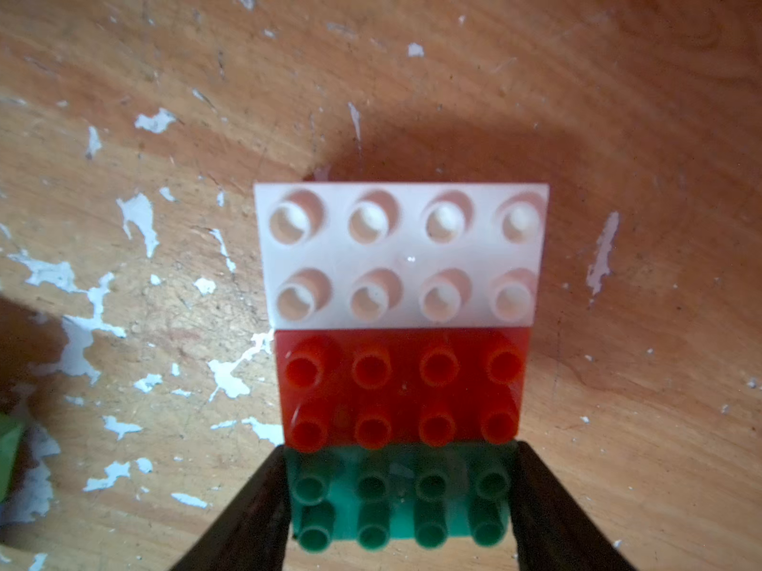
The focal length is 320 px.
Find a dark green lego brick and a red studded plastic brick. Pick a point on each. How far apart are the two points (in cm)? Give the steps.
Dark green lego brick: at (420, 492), depth: about 8.3 cm
Red studded plastic brick: at (353, 407), depth: about 8.2 cm
Difference in the image plane: about 2.7 cm
Depth difference = 8.3 - 8.2 = 0.1 cm
Straight-line distance = sqrt(difference in the image plane^2 + depth difference^2) = sqrt(2.7^2 + 0.1^2) = 2.7 cm
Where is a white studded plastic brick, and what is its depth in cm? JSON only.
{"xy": [382, 256], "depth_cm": 7.4}
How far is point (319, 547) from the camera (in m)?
0.061
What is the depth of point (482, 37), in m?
0.095
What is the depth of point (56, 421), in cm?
11.9
